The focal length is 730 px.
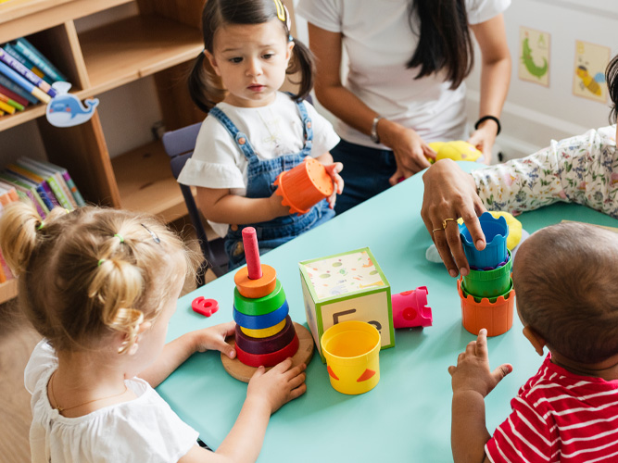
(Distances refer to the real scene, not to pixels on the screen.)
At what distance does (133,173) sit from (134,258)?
1.93 meters

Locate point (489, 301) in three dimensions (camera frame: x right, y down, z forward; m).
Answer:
(0.29, 0.11, 1.17)

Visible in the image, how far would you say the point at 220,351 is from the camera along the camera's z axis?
125 centimetres

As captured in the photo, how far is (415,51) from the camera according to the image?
208 cm

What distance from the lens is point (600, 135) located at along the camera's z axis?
59.8 inches

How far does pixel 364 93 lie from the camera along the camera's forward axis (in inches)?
87.9

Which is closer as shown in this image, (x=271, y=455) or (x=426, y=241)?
(x=271, y=455)

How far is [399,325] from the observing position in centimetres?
124

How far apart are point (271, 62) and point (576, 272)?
3.35 ft

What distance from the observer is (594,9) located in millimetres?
2521

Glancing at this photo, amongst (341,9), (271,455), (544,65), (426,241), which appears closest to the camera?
(271,455)

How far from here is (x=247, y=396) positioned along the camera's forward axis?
1.12 meters

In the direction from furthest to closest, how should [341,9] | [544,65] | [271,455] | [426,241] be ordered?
[544,65], [341,9], [426,241], [271,455]

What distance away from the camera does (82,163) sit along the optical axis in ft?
8.64

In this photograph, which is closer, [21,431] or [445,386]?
[445,386]

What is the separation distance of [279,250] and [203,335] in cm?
30

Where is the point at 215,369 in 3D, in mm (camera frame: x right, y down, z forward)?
(-154, 229, 1218)

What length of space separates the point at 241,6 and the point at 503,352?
3.18 ft

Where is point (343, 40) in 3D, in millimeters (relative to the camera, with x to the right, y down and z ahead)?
(103, -571, 2173)

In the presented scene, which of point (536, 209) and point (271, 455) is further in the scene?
point (536, 209)

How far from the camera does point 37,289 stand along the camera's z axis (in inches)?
41.1

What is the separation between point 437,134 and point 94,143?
3.79 feet

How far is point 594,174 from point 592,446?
725mm
